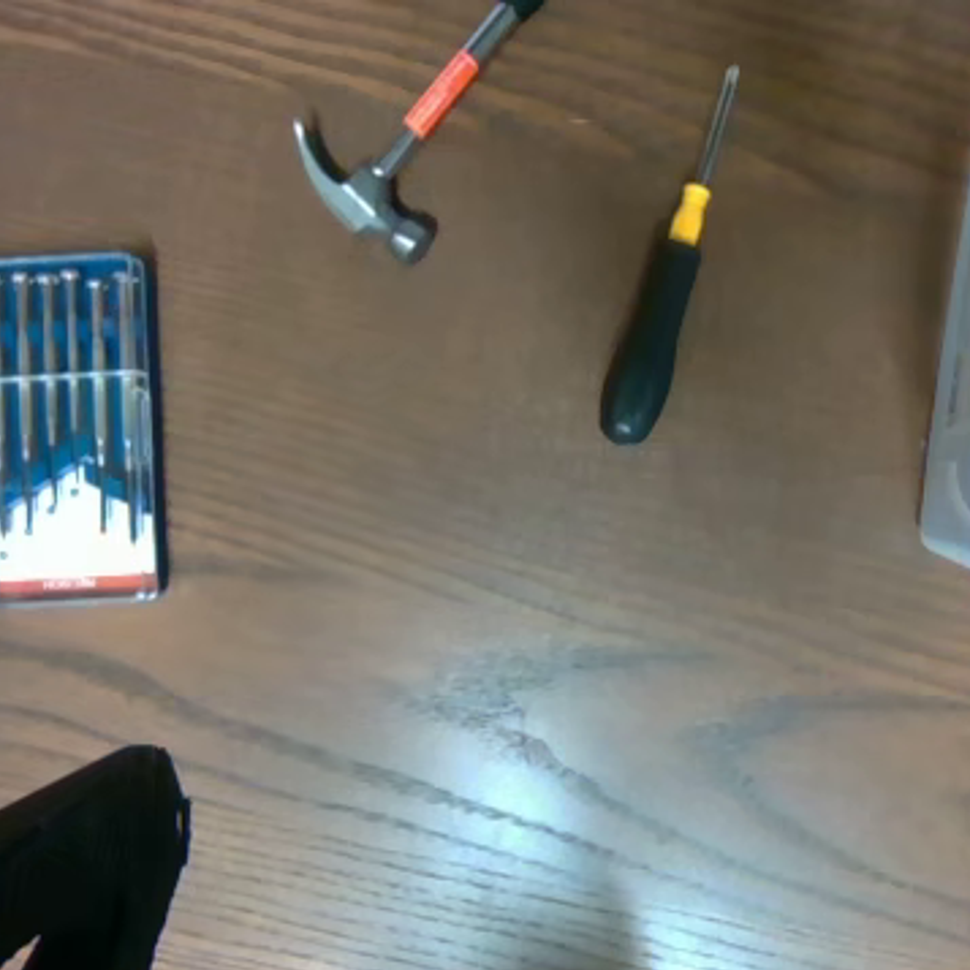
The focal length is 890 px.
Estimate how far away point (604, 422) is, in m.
0.33
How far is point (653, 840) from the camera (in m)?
0.34
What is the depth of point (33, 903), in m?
0.07
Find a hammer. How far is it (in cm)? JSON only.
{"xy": [357, 194], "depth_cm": 33.4}
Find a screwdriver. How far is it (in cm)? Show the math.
Position in the image: (642, 376)
Edge pixels: (619, 444), (738, 86)
Apparent size = √((738 − 619)² + (444 − 86)²) = 377 px
Actual size ≈ 14.6 cm
Depth = focal length × actual size / apparent size = 890 × 14.6 / 377 = 34.5 cm
